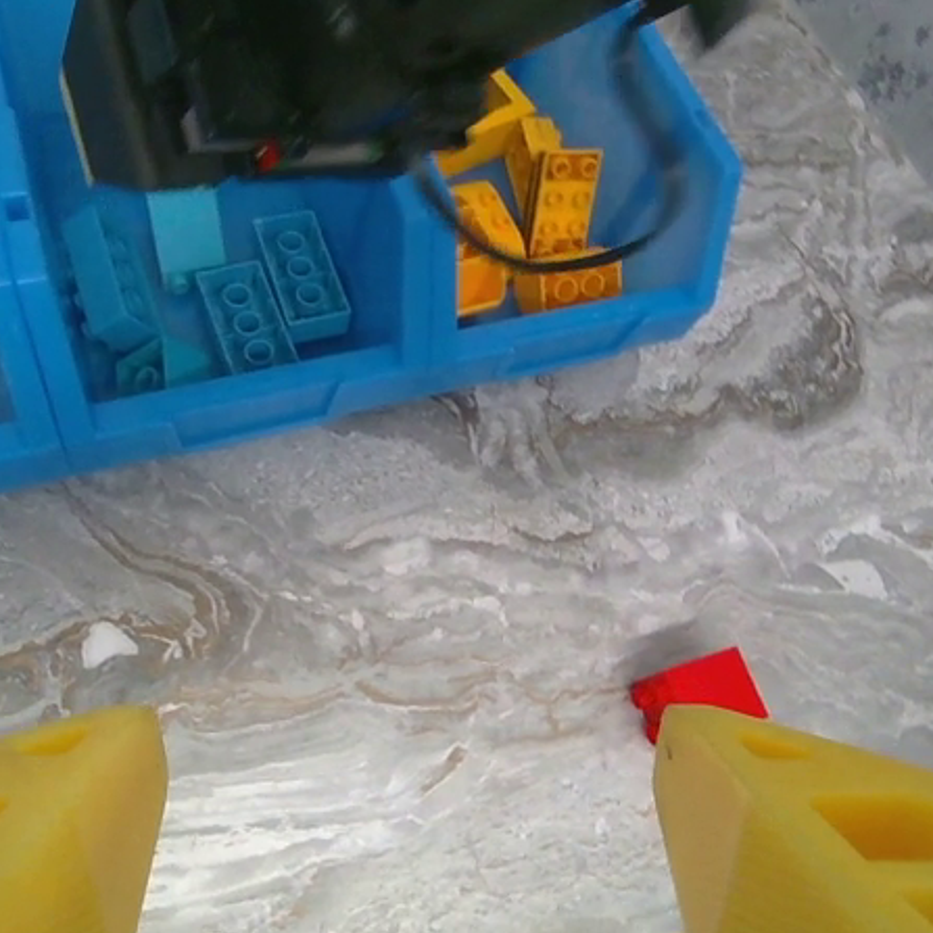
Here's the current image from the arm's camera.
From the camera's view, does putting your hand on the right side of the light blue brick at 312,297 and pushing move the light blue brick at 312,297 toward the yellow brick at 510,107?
No
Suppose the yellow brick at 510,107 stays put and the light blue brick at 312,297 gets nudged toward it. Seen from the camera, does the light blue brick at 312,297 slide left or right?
Right
